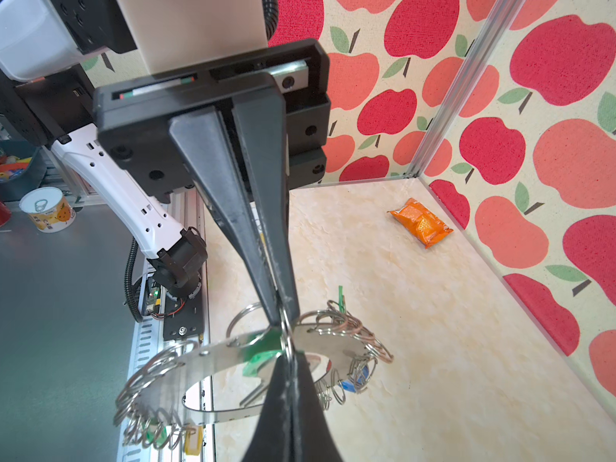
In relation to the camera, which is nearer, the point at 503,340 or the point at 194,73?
the point at 194,73

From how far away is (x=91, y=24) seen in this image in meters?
0.15

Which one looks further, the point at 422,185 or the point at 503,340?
the point at 422,185

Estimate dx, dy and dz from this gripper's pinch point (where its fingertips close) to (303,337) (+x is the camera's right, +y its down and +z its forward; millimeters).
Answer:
(6, -6, 13)

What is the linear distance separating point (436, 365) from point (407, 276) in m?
0.18

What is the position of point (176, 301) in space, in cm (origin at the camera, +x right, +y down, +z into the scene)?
(-25.8, 12.9, 49.6)

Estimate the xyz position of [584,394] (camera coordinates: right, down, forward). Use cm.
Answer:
(53.1, 29.4, 55.3)

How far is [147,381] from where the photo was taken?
0.10 meters

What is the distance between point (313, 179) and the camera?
159 mm

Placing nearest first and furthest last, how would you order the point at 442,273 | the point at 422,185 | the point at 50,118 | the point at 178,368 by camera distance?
the point at 178,368, the point at 50,118, the point at 442,273, the point at 422,185

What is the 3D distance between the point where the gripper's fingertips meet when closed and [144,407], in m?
0.07

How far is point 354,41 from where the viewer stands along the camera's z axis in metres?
0.57

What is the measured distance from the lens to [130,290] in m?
0.43

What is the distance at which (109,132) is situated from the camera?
8.8cm

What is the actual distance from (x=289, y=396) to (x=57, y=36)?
0.29m

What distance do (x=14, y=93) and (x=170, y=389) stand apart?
1.208 feet

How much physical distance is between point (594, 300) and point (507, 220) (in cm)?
21.4

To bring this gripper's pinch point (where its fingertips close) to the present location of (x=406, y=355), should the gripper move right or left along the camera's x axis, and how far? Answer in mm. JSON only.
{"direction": "right", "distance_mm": 199}

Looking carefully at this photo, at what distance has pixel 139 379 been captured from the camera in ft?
0.33

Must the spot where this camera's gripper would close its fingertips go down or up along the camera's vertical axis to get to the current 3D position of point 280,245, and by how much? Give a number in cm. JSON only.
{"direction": "up", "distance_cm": 4.2}

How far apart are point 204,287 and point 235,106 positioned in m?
0.50

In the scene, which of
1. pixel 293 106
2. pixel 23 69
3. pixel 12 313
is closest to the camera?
pixel 293 106

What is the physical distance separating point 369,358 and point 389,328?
471 millimetres

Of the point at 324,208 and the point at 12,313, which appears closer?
the point at 12,313

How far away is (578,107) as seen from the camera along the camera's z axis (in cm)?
54.4

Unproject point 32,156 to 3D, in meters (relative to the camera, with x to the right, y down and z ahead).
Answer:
(-0.724, -0.183, 0.622)

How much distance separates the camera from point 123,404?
10.3cm
